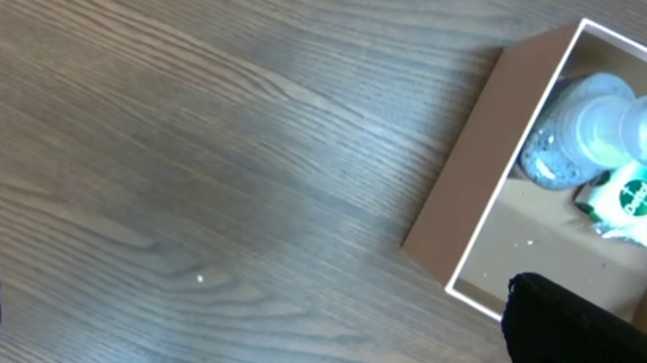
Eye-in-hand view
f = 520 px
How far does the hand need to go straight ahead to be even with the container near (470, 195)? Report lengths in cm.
20.5 cm
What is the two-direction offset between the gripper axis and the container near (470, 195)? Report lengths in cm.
Right by 13.9 cm, down by 12.5 cm
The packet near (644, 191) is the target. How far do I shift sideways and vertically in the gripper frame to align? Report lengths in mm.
Right by 286 mm, down by 147 mm
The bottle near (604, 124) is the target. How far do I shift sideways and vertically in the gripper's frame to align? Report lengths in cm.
Right by 18.6 cm, down by 5.5 cm
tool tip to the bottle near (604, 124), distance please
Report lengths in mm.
259 mm
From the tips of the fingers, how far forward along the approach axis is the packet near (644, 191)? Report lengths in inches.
9.5 in
